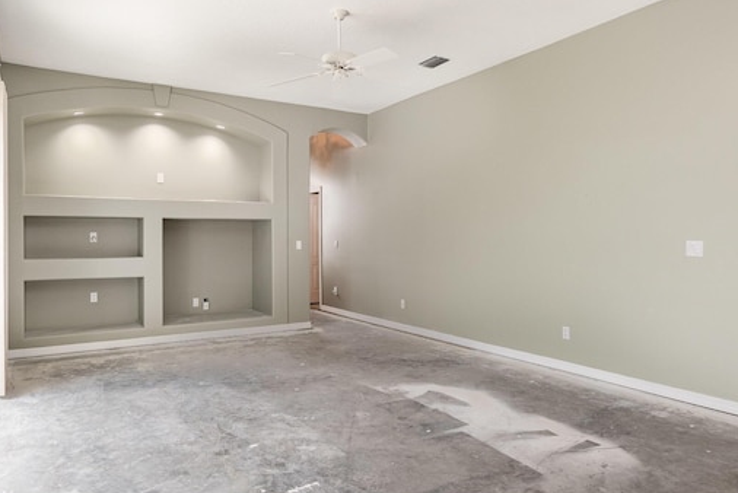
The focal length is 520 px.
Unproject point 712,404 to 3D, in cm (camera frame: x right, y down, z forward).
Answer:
(249, 115, 378)

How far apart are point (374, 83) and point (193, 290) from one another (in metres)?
3.54

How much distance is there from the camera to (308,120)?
7.17 metres

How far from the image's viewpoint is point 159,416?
3.61m

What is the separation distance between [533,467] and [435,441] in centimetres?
61

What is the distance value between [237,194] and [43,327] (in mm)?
2790

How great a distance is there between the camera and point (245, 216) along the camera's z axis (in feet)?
21.9

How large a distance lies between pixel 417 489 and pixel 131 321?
16.2ft

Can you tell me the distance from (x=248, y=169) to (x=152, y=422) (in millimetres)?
4327

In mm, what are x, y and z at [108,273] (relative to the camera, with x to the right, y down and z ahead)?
(-2906, 303, 5797)

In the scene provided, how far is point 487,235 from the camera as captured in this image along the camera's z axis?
5677 mm

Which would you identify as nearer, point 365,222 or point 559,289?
point 559,289

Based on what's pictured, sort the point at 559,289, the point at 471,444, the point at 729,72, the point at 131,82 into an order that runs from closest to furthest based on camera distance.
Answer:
1. the point at 471,444
2. the point at 729,72
3. the point at 559,289
4. the point at 131,82

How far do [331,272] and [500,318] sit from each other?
363 cm

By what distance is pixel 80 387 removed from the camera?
4320mm

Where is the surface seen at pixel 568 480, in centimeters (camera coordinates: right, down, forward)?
(102, 120, 266)

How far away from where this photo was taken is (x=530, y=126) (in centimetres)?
520

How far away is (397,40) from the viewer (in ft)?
15.9

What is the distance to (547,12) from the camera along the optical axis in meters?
4.28

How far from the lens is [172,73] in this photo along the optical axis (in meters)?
5.75

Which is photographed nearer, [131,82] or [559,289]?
[559,289]

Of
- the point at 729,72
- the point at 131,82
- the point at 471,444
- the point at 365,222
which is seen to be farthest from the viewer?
the point at 365,222
